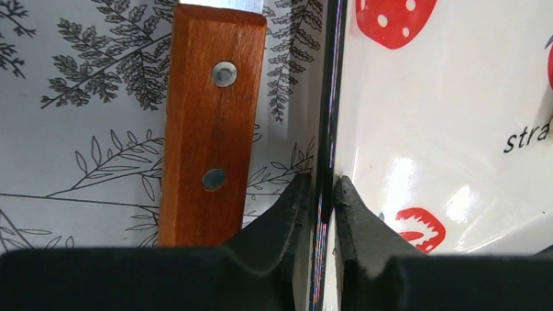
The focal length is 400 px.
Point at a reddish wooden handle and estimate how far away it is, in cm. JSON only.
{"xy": [217, 33], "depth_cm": 9.4}
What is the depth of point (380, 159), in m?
0.16
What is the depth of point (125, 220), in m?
0.12
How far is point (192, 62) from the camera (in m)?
0.09
